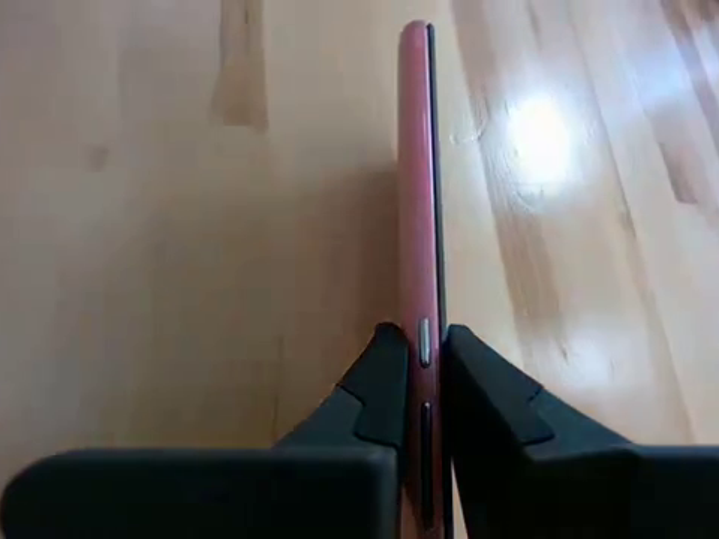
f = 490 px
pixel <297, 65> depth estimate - 0.183 m
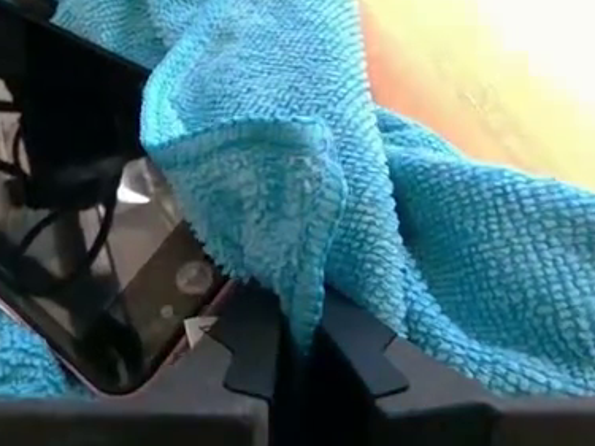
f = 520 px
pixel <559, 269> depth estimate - 0.099 m
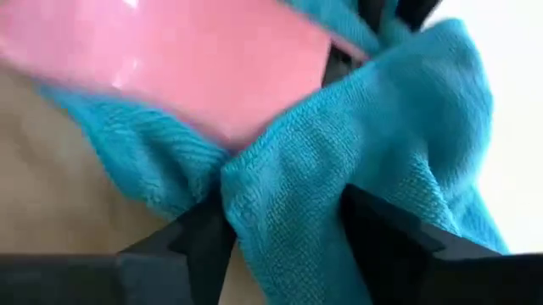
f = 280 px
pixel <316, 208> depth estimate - 0.096 m
